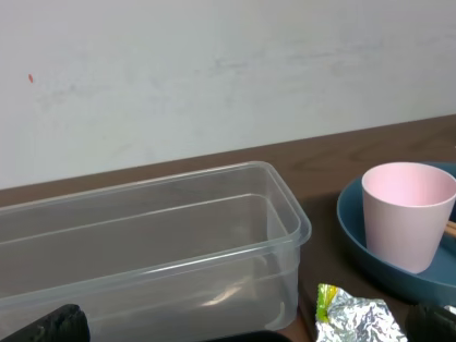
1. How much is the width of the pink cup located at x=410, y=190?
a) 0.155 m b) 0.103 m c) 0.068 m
c) 0.068 m
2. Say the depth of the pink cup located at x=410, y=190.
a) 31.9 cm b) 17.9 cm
a) 31.9 cm
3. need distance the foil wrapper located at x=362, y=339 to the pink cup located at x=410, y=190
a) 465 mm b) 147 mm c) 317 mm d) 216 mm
b) 147 mm
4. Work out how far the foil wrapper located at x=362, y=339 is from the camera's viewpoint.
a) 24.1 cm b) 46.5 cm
a) 24.1 cm
